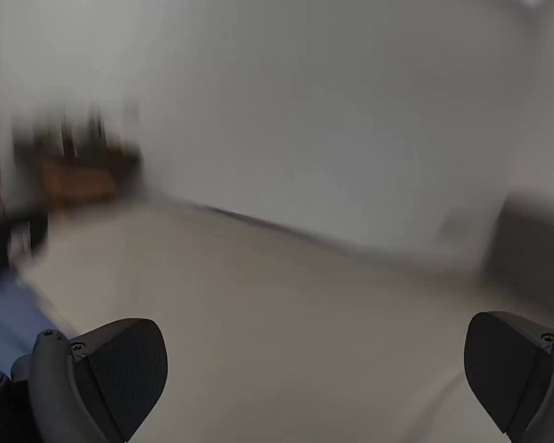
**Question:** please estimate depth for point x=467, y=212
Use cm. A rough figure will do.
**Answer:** 82

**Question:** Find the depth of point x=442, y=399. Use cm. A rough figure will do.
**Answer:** 39

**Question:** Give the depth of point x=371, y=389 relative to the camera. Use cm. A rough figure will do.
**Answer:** 44

